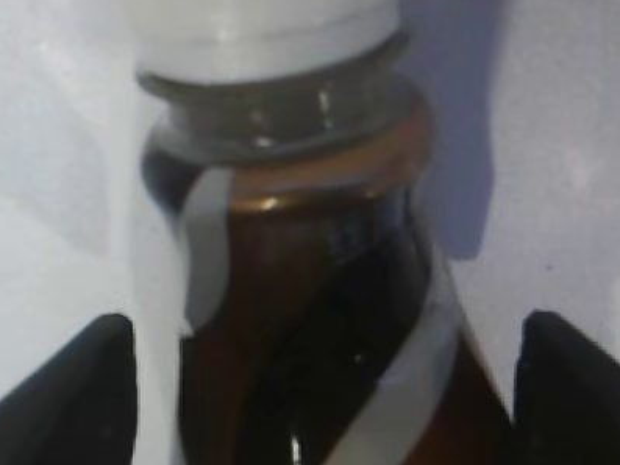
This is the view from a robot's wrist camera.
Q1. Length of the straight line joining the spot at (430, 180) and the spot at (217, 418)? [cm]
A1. 5

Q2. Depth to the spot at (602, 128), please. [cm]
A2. 12

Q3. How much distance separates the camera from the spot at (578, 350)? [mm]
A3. 105

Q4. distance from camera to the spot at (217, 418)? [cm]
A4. 10

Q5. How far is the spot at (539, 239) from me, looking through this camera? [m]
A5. 0.14

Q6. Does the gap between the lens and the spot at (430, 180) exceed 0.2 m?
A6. no

